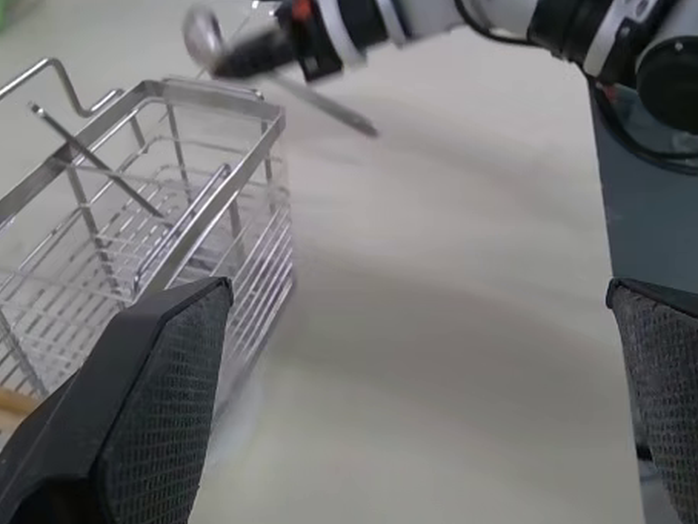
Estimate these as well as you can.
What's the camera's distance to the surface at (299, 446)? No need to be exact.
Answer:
0.31 m
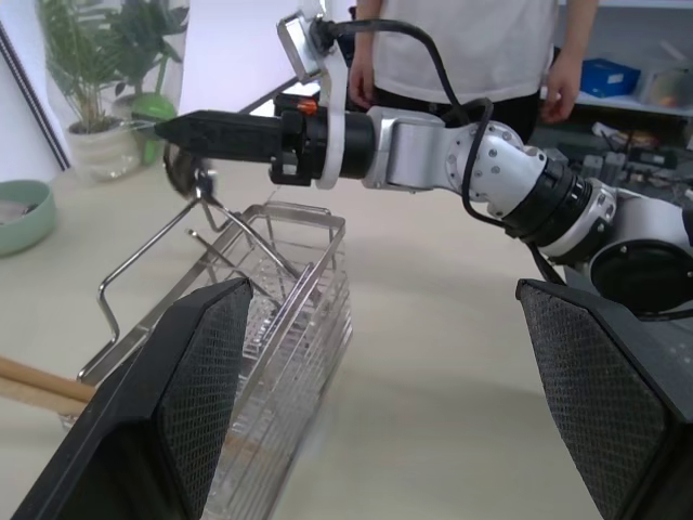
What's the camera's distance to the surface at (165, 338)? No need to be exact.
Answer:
0.07 m
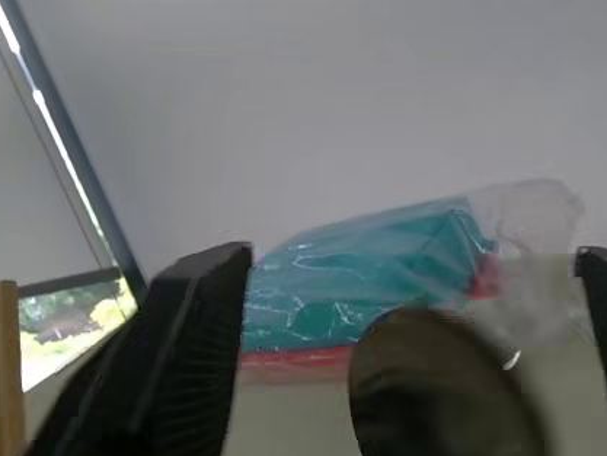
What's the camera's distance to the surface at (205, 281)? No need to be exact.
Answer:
0.08 m
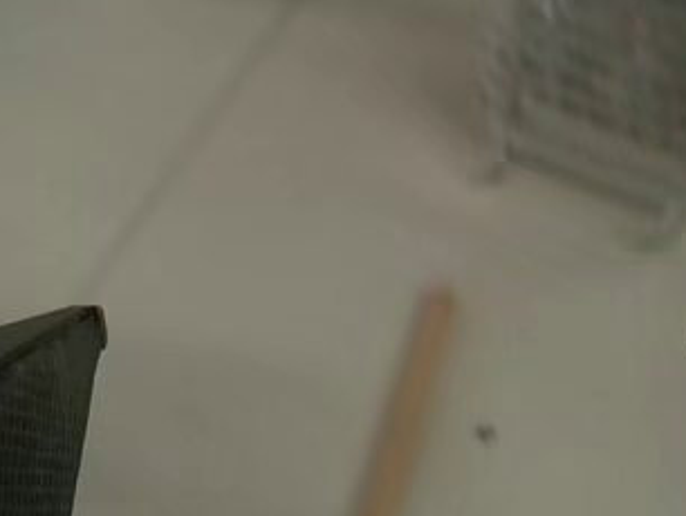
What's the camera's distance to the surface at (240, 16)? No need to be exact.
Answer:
0.34 m
